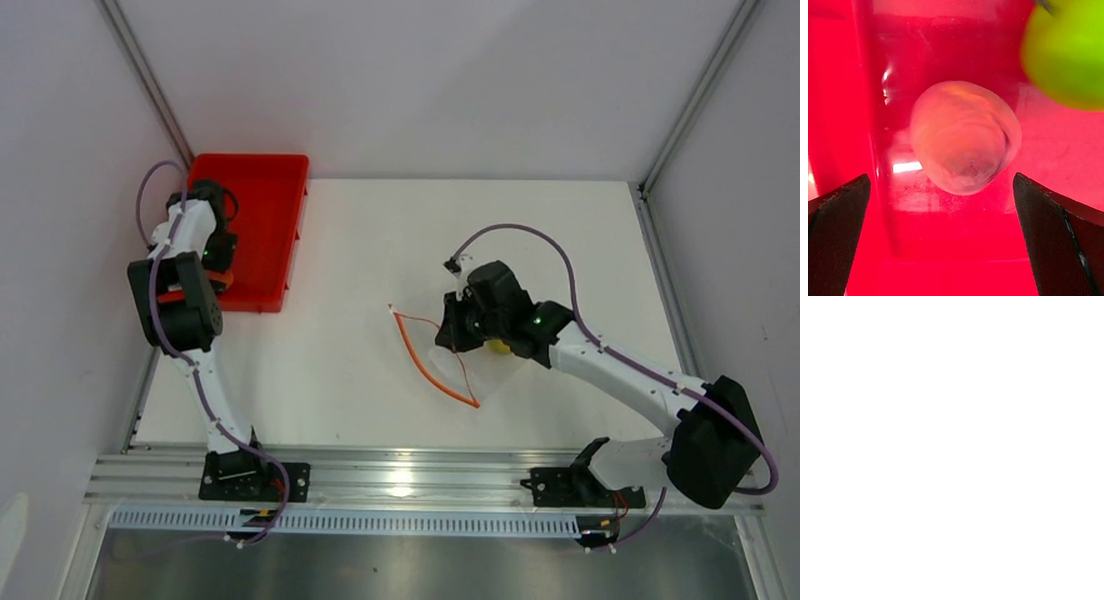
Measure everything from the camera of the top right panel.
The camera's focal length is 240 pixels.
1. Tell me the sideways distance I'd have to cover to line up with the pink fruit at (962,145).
Right: 1.4 centimetres.
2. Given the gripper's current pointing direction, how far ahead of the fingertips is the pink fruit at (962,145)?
0.7 centimetres.
